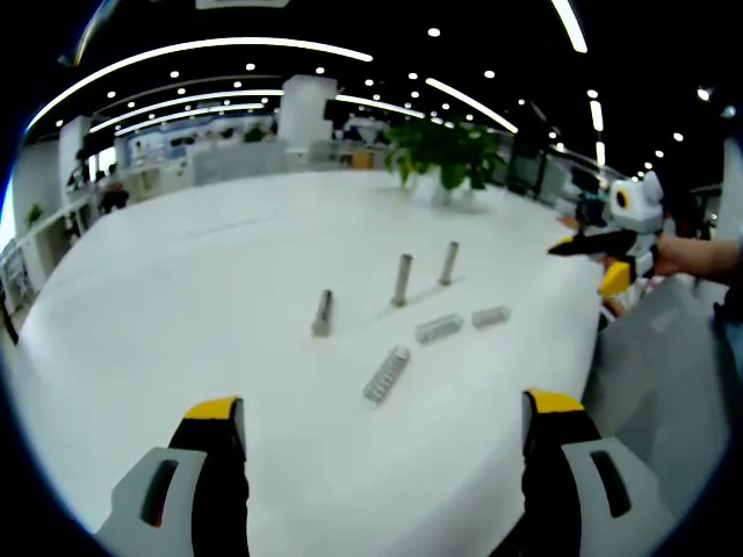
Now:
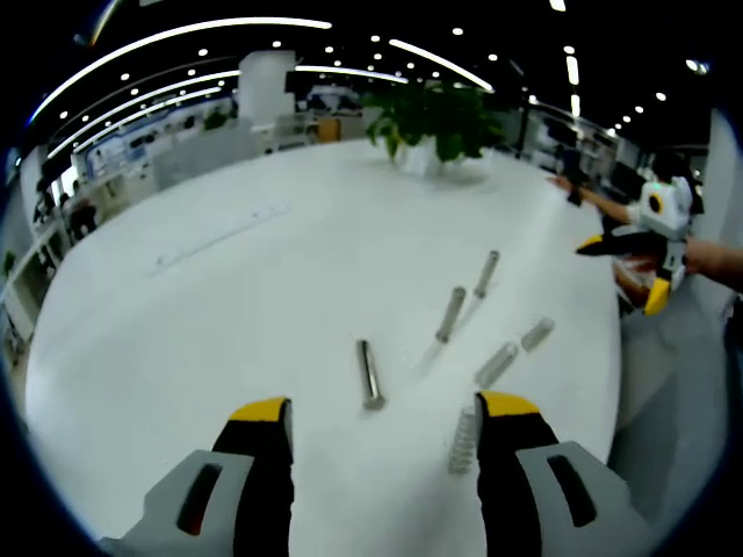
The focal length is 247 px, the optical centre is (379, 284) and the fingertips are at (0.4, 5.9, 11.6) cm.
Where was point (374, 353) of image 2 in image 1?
[335, 302]
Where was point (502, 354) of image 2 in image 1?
[443, 320]
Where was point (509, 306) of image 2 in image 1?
[469, 296]
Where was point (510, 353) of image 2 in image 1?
[454, 322]
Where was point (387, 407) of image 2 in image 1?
[333, 336]
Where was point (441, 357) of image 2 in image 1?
[391, 316]
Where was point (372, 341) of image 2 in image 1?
[336, 295]
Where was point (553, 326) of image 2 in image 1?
[509, 315]
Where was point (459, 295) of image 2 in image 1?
[406, 261]
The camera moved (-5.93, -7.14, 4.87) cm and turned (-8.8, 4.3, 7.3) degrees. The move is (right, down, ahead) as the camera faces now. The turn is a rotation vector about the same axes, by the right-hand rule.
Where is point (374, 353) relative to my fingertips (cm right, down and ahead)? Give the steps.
In image 1: (335, 302)
Lens distortion: small
Corrected for the turn = (335, 302) rotated by (8.8, -4.3, -7.3) degrees = (316, 271)
Disparity in y = 271 − 353 = -82 px
Pixels from centre = 271 − 284 = -13 px
Depth = (focal length × move down − pixels from centre × move ahead) ÷ disparity = (247 × (-7.14) − (-13) × 4.87) ÷ (-82) = (-1763.58 − (-63.31)) ÷ (-82) = -1700.27 ÷ (-82) = 20.7 cm
Right of the camera ≈ -0.4 cm
Down from the camera ≈ 6.0 cm
From the fingertips = (right, down, depth) − fingertips = (-0.4, 6.0, 20.7) − (0.4, 5.9, 11.6) = (-0.8, 0.1, 9.1) cm
Between the fingers? no
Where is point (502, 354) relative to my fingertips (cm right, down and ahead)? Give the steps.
In image 1: (443, 320)
Lens distortion: too large to triangulate
Depth ≈ 20.3 cm
Right of the camera ≈ 11.4 cm
Down from the camera ≈ 6.5 cm
From the fingertips = (right, down, depth) − fingertips = (11.4, 6.5, 20.3) − (0.4, 5.9, 11.6) = (11.0, 0.6, 8.7) cm
Between the fingers? no
